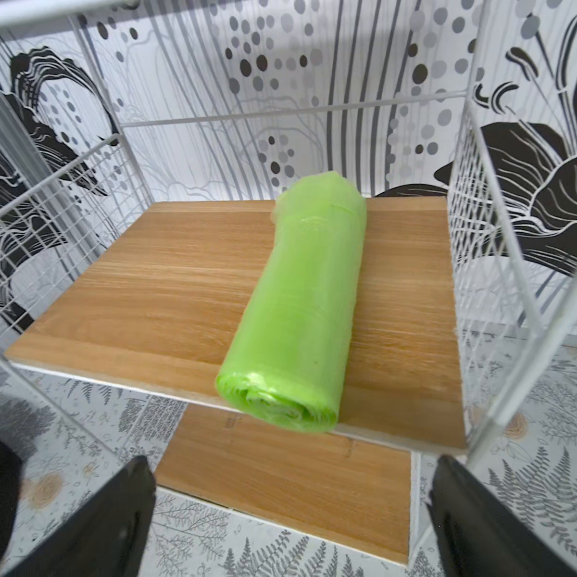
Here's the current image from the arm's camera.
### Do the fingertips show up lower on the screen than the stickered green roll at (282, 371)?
yes

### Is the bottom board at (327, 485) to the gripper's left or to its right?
right

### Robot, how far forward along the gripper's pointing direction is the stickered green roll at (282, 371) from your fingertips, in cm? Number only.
4

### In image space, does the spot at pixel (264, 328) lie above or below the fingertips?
above

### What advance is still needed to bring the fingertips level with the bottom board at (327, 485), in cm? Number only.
16

